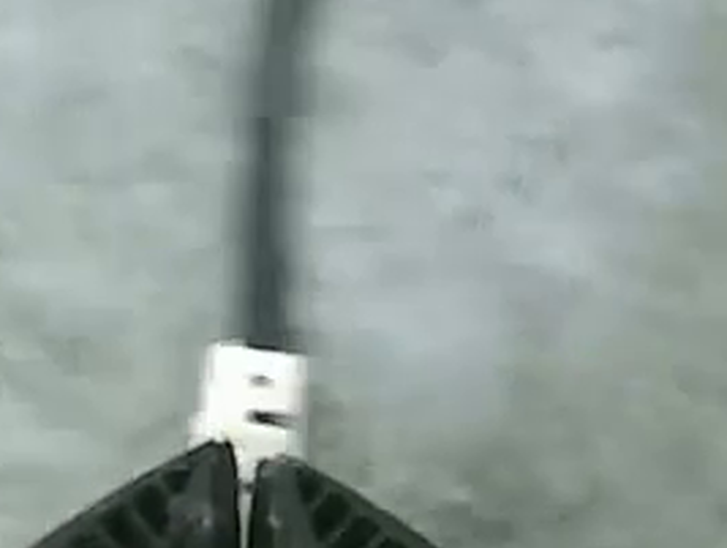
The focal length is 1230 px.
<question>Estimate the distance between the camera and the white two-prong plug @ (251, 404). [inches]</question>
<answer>5.3 inches</answer>
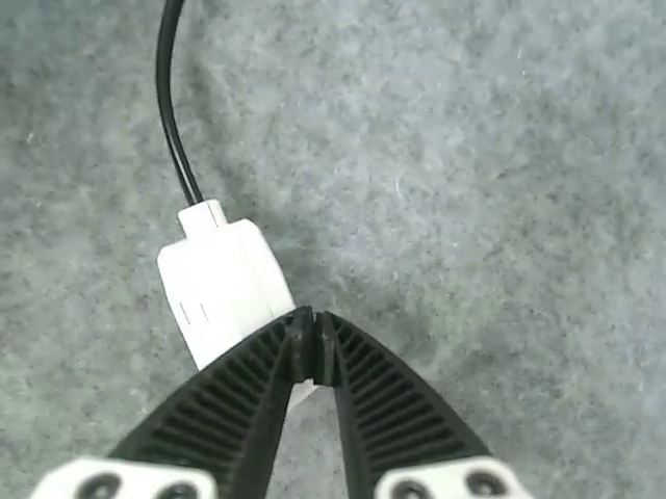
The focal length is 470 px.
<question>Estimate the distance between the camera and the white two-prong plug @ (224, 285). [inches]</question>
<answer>4.7 inches</answer>
